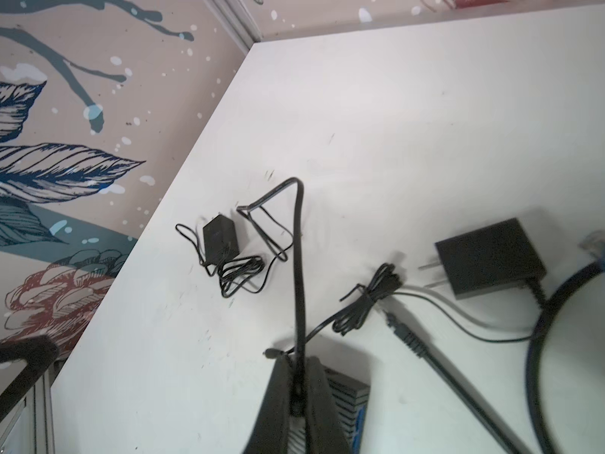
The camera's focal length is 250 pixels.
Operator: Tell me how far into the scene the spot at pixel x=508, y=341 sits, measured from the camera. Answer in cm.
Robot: about 15.8 centimeters
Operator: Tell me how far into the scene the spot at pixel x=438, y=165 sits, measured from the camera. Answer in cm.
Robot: about 22.1 centimeters
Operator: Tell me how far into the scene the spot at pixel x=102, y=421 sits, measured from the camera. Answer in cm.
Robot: about 34.2 centimeters
